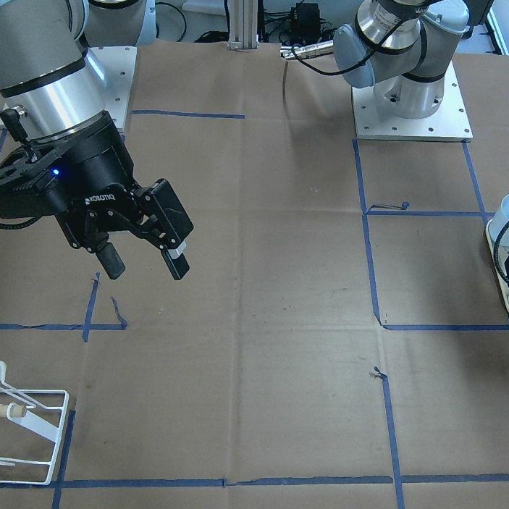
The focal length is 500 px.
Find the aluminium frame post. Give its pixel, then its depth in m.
(243, 1), 1.088 m
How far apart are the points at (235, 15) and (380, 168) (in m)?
0.468
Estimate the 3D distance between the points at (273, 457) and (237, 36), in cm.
90.4
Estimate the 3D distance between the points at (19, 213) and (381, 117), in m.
0.848
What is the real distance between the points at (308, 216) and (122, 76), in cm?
53.6
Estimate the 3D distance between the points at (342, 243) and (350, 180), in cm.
15.2
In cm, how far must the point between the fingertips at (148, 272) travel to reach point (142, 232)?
7.5
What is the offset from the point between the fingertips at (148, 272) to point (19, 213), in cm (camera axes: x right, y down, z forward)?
-7.3, -5.4, -13.2
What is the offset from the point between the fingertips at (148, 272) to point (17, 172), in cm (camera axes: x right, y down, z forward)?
-7.0, -8.6, -14.2
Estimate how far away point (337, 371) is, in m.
0.826
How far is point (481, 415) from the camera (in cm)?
80.0
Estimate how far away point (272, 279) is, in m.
0.900
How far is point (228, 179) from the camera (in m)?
1.000
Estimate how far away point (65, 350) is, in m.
0.823
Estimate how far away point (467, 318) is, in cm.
88.0
